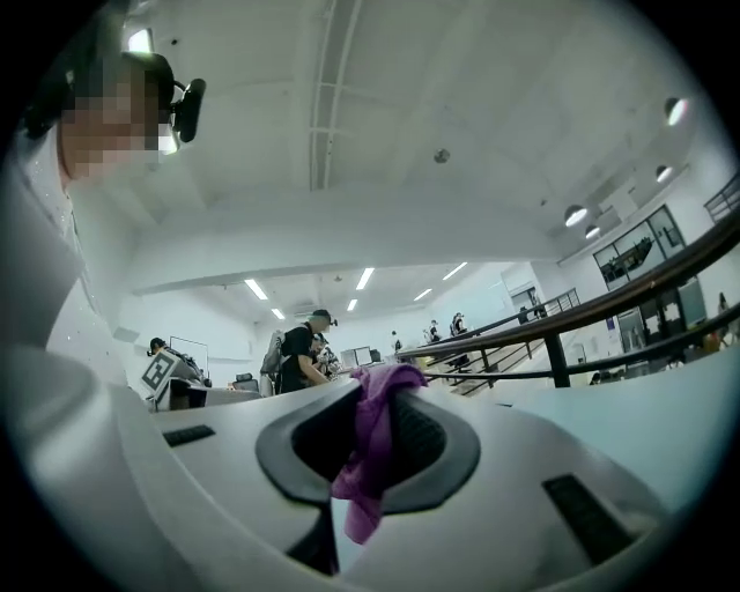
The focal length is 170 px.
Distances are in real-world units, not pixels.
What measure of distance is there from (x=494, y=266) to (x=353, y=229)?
15.345 ft

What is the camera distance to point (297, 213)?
82.81 inches

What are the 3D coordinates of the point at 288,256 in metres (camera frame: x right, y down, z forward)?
(-0.976, -0.428, 1.914)

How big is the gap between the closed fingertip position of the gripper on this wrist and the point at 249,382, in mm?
3982

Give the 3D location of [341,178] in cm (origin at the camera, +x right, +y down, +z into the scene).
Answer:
(-45.0, -171.3, 233.5)

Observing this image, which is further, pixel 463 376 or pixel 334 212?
pixel 334 212

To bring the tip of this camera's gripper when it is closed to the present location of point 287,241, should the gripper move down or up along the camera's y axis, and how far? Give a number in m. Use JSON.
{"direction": "up", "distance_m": 0.682}

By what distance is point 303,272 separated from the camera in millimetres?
2044

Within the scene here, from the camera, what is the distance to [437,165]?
7.526ft

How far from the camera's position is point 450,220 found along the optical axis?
271.2 cm

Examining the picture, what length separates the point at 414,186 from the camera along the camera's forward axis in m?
2.694

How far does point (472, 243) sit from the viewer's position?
2745 millimetres

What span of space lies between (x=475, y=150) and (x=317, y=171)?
2350 mm

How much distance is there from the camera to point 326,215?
2.196 meters

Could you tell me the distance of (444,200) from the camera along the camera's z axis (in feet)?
9.089

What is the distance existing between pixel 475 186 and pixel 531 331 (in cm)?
319.6

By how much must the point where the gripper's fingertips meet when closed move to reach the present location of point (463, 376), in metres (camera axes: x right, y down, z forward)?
(0.631, 0.520, 0.940)

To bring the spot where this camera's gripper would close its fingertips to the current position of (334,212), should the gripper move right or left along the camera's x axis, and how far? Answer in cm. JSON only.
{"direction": "left", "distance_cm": 49.8}

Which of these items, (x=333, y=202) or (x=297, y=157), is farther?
(x=333, y=202)

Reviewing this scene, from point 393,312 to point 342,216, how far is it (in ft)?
13.979

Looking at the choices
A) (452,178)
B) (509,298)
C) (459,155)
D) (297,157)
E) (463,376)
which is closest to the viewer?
(463,376)

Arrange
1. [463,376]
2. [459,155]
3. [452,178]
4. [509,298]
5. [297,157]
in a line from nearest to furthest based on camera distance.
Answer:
[463,376], [297,157], [459,155], [452,178], [509,298]

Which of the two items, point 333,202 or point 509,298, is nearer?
point 333,202

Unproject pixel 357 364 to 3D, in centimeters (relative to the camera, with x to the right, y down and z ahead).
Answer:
(-33.5, 176.1, 405.7)

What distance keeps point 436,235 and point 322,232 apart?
5.637 feet

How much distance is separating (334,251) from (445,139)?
220.6 centimetres

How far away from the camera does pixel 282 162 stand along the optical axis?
5.847 feet
